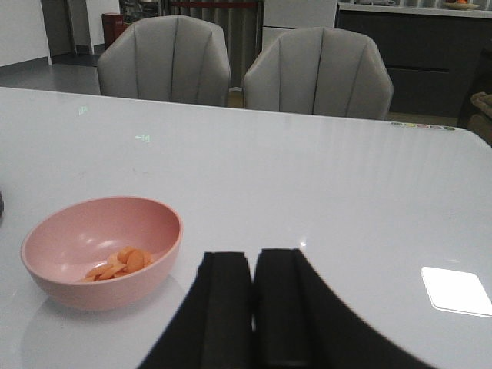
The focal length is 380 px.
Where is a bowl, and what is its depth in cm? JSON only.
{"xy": [75, 240], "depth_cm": 36.9}
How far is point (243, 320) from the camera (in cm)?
8.7
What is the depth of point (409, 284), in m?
0.383
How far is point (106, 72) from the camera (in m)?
1.331
